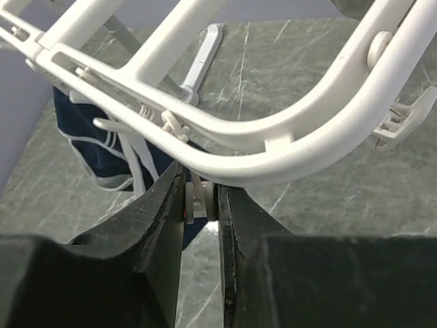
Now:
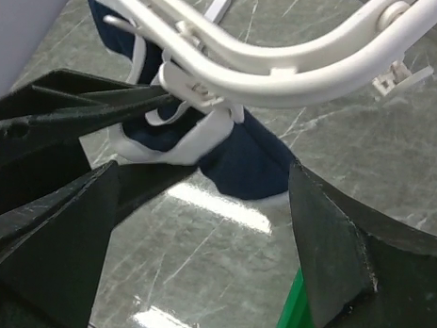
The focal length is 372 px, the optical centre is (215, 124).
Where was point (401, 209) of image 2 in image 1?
[417, 224]
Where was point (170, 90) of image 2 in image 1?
moved
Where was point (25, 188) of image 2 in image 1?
hidden
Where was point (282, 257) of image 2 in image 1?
hidden
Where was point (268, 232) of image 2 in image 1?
hidden
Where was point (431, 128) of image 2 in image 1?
[436, 136]
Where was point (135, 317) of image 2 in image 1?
out of view
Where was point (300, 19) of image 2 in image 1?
[291, 43]
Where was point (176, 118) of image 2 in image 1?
moved
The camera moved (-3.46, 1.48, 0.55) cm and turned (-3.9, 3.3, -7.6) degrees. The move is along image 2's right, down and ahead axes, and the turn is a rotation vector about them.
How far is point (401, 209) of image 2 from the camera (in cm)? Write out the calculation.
Match in image 1: (417, 224)
Lens distortion: small
Corrected for the turn = (417, 224) rotated by (3.9, -3.3, 7.6) degrees = (374, 218)
Disparity in x = 374 − 401 = -27 px
Pixels from centre = 374 − 215 = 159 px
Depth = (focal length × move right − pixels from centre × move ahead) / disparity = (372 × (-3.46) − 159 × 0.55) / (-27) = (-1287.12 − 87.45) / (-27) = -1374.57 / (-27) = 50.9 cm
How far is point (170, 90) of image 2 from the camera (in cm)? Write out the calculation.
Match in image 1: it moved, so can't triangulate
Estimated depth ≈ 19.1 cm
